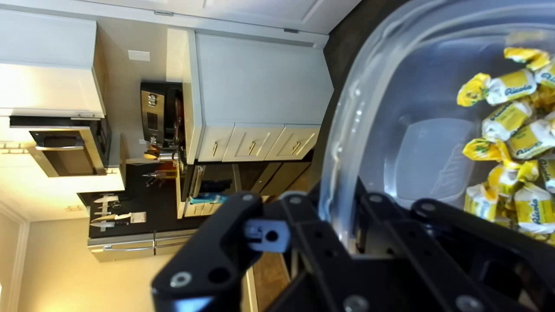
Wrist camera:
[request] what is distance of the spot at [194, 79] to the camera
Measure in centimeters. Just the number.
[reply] 180.7
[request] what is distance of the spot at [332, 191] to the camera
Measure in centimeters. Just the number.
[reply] 13.8
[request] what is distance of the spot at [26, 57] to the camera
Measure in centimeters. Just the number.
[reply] 167.8
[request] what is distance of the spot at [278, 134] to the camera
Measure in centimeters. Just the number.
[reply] 194.3
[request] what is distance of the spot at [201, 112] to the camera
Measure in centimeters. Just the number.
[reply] 175.6
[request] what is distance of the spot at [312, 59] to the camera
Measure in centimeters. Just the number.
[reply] 209.6
